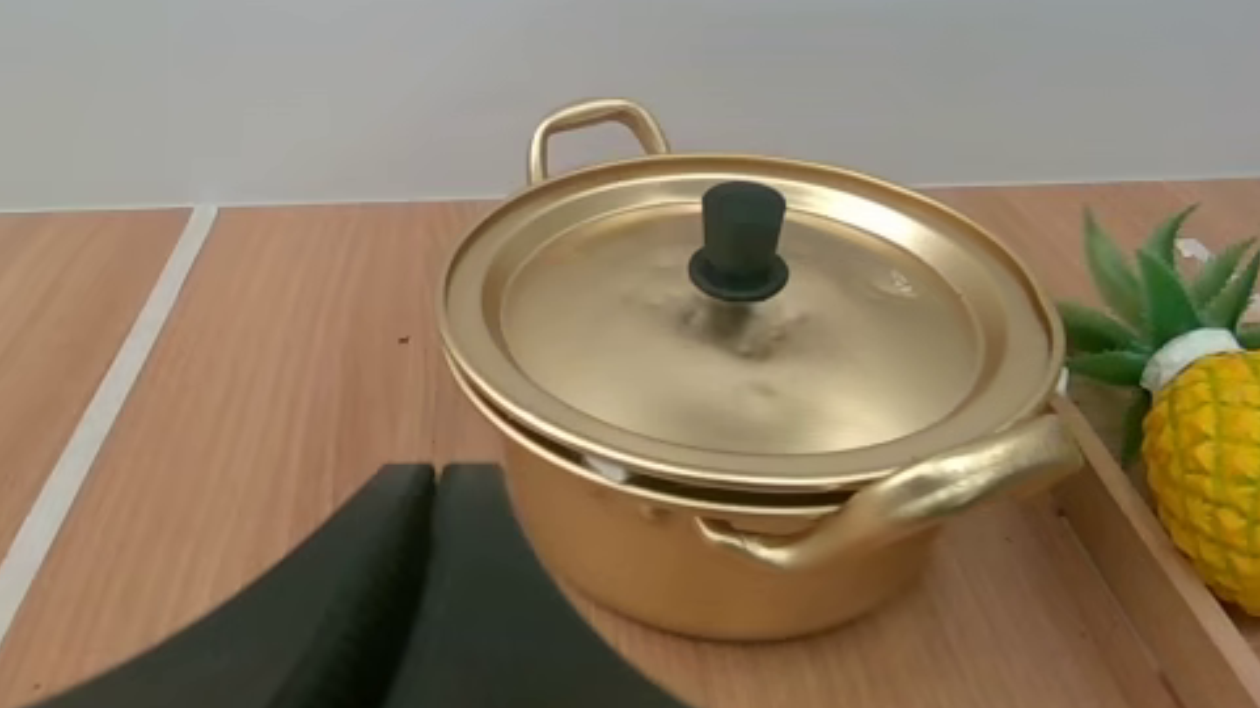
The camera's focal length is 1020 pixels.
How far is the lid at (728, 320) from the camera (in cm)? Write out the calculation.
Physical size ≈ 16.3 cm
Edge pixels: (444, 304), (1061, 340)
Size in the image = sqrt((1061 - 444)^2 + (340 - 304)^2) = 618 px
Depth = focal length * physical size / size in the image = 1020 * 16.3 / 618 = 26.9 cm
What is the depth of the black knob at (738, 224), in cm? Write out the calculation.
Physical size ≈ 3.2 cm
Edge pixels: (738, 182), (738, 300)
Size in the image = 300 - 182 = 118 px
Depth = focal length * physical size / size in the image = 1020 * 3.2 / 118 = 27.7 cm
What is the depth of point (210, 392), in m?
0.37
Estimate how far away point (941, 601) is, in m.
0.28
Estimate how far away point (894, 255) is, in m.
0.31
